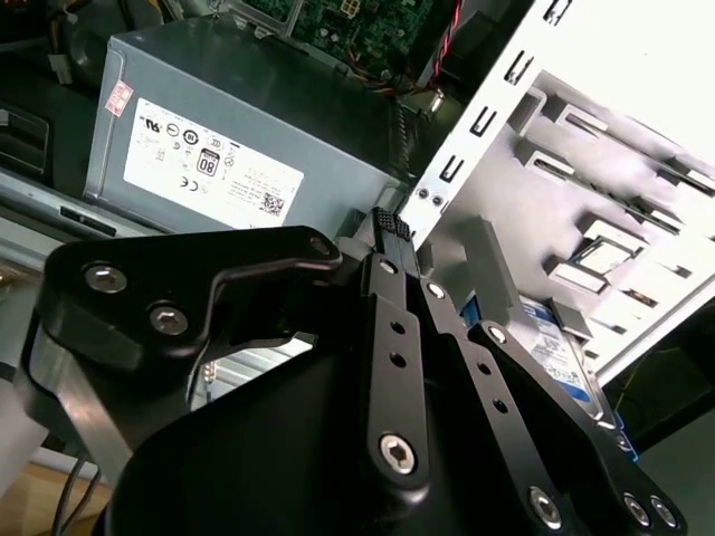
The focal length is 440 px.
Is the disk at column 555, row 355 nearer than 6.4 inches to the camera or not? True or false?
False
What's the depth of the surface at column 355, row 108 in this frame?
10.1 inches
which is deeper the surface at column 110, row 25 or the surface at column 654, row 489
The surface at column 110, row 25
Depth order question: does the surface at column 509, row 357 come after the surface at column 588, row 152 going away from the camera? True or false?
False
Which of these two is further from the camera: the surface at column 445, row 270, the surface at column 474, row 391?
The surface at column 445, row 270
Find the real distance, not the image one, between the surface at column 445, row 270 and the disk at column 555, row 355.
4.6 inches
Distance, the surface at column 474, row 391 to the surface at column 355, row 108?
8.1 inches
